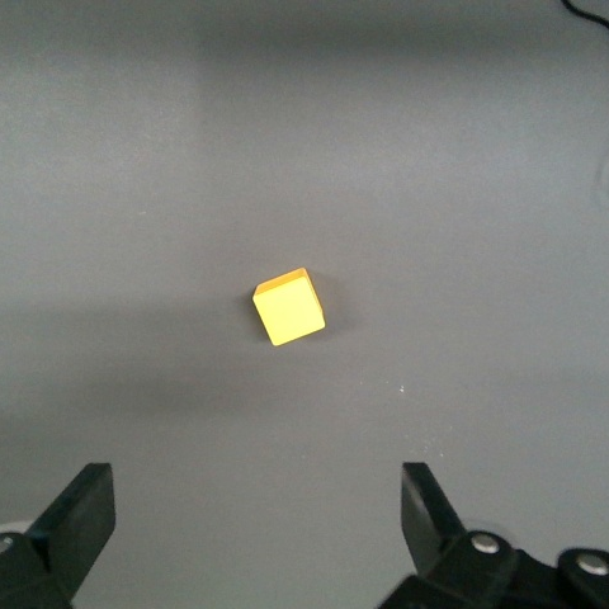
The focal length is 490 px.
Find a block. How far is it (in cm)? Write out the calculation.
Position in the image: (289, 308)
Opposite edges: (260, 318), (317, 296)
Span in pixels = sqrt((317 - 260)^2 + (318 - 296)^2) = 61 px
Physical span: about 5.3 cm
Depth = focal length * physical span / span in pixels = 490 * 5.3 / 61 = 42.6 cm
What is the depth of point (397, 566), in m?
0.558
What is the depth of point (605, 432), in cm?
51.0
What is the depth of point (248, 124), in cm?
44.3
